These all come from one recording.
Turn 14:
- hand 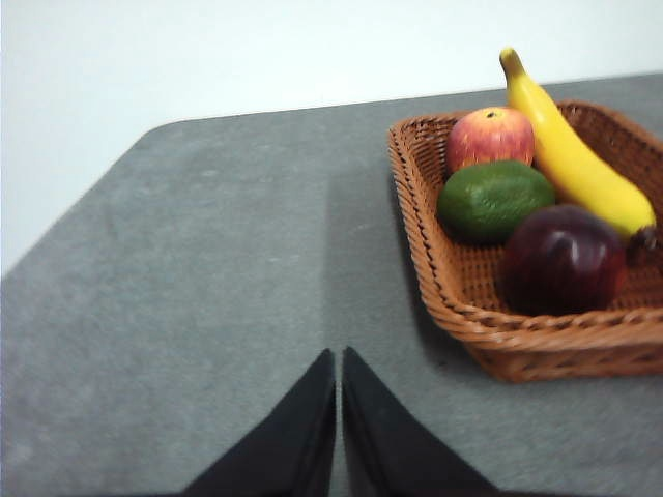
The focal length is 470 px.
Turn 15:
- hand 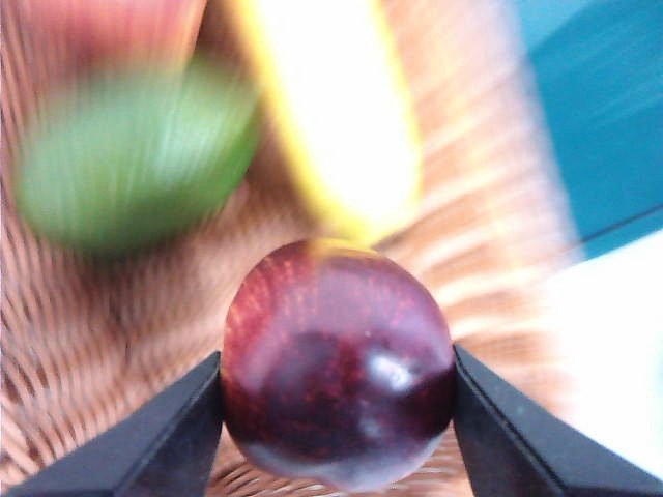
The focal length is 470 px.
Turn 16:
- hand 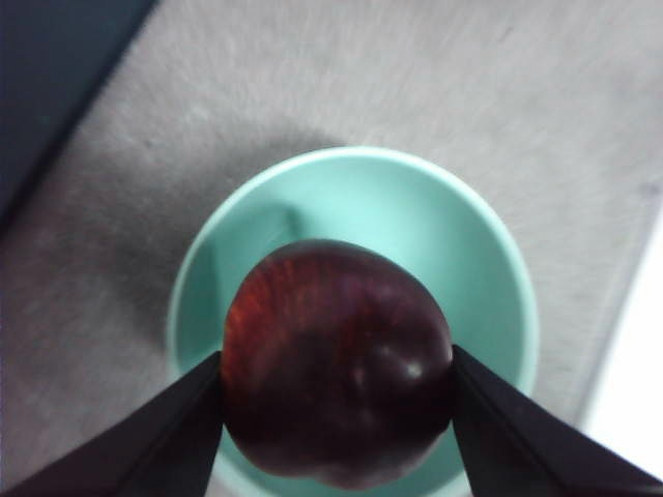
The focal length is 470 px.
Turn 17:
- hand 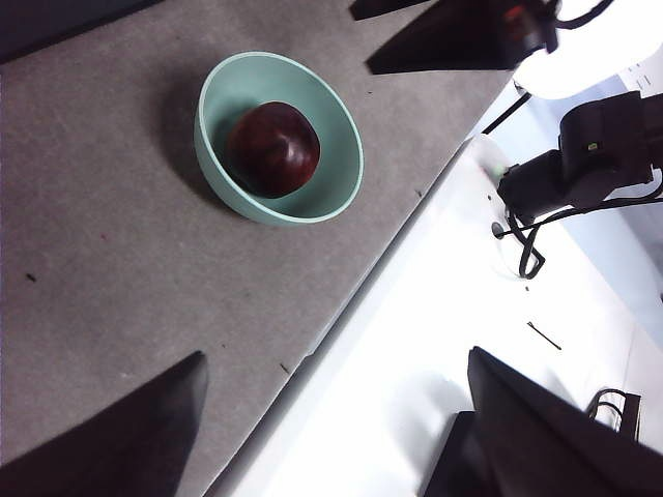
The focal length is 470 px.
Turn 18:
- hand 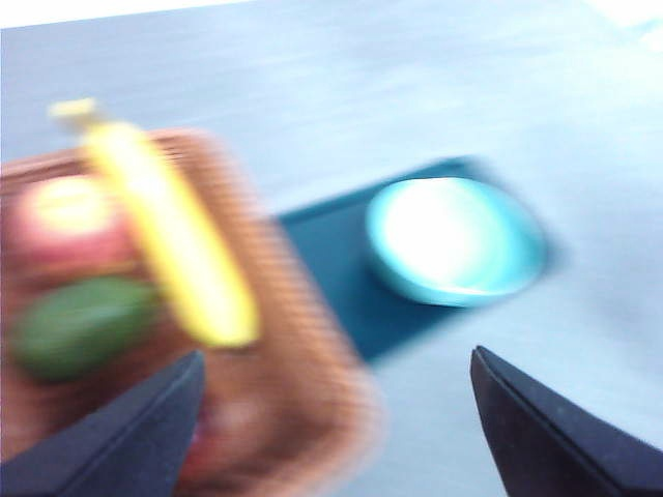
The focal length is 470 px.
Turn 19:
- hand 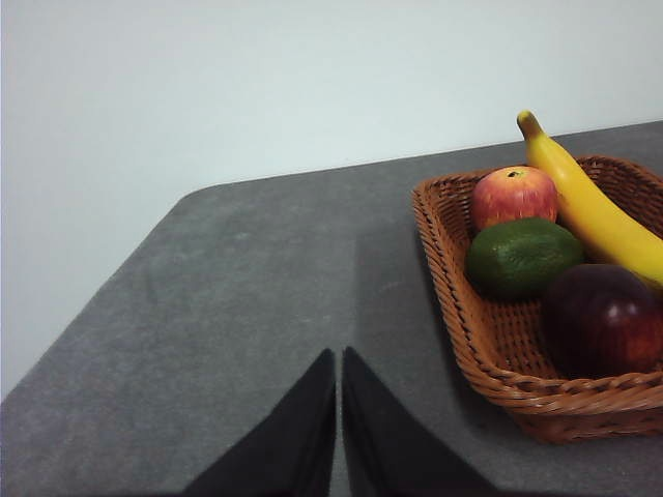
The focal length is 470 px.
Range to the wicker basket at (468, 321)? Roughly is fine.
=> 0.25 m
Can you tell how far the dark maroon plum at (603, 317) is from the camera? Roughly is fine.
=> 0.24 m
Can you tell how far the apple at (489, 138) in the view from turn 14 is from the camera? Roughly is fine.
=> 0.36 m
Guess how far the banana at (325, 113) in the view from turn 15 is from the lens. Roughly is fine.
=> 0.17 m
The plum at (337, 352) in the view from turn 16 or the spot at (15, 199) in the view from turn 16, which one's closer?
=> the plum at (337, 352) in the view from turn 16
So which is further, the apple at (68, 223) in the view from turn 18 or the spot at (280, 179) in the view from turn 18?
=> the spot at (280, 179) in the view from turn 18
